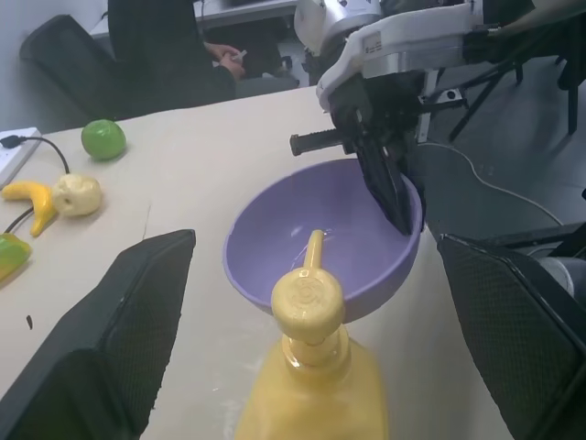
depth check: the surface at column 400, row 91 beyond the surface at column 365, row 412? -> Yep.
Answer this for the image: the surface at column 41, row 75 closer to the camera than the pump at column 309, row 297? -> Nope.
Tell me the distance between the camera and the surface at column 155, row 351. (in m) -> 0.071 metres.
What distance is the surface at column 343, row 423 from the camera at in m? -> 0.154 metres.
